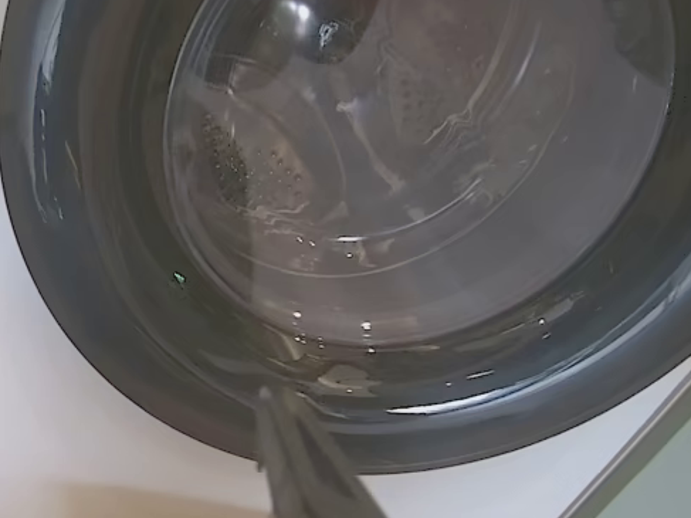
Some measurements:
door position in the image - (443, 151)
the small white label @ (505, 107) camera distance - Small white label not visible
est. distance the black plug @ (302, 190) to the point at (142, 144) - Not in the image
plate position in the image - Not visible
